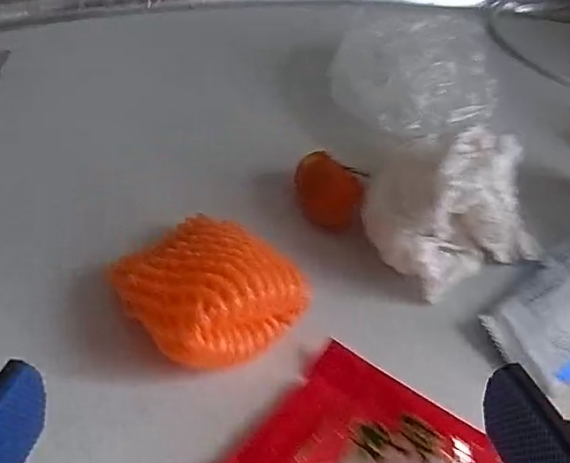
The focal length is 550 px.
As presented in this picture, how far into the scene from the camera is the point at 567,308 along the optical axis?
0.254 m

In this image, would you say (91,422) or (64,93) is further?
(64,93)

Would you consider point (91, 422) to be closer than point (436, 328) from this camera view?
Yes

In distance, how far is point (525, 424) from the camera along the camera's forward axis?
89 millimetres

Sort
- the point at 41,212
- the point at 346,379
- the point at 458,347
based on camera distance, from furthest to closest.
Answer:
the point at 41,212 → the point at 458,347 → the point at 346,379

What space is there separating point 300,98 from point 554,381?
23.6cm

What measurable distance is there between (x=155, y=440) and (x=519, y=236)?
0.700 feet

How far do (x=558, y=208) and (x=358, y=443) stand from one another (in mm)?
209

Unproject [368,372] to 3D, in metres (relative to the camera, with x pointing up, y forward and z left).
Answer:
(-0.060, 0.224, -0.036)

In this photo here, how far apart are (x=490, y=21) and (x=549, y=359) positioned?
0.366 metres

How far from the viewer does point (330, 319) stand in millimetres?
248

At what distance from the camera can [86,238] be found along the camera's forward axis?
0.861 ft

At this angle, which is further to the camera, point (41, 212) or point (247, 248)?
point (41, 212)

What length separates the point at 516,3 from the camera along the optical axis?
506mm

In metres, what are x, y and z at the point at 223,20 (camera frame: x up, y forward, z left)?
(0.172, 0.419, 0.050)

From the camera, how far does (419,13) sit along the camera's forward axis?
0.470 meters

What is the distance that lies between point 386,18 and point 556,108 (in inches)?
6.63

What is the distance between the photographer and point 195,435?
205mm

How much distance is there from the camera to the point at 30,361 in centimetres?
21.6

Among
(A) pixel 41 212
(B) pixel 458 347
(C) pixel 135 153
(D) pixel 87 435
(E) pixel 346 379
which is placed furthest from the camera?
(C) pixel 135 153

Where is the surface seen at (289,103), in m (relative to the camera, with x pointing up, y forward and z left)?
(0.084, 0.353, -0.003)

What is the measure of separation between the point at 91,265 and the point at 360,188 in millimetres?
138

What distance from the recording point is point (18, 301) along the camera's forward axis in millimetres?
233
